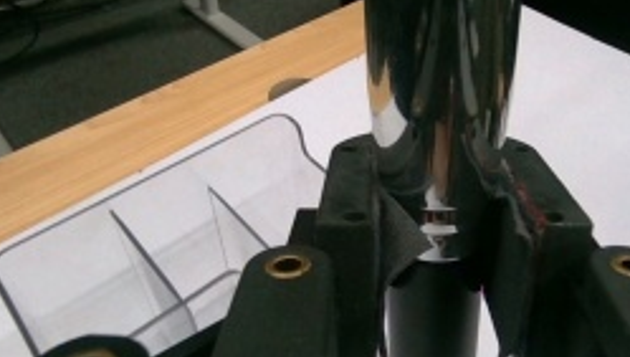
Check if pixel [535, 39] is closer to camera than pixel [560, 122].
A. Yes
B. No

B.

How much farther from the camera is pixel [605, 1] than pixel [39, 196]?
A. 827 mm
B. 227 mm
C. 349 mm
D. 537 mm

C.

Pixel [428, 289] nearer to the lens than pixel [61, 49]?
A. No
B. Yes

B.

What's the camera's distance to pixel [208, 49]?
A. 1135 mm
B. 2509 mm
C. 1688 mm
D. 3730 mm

C.

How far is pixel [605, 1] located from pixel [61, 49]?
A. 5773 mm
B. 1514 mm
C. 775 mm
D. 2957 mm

B.

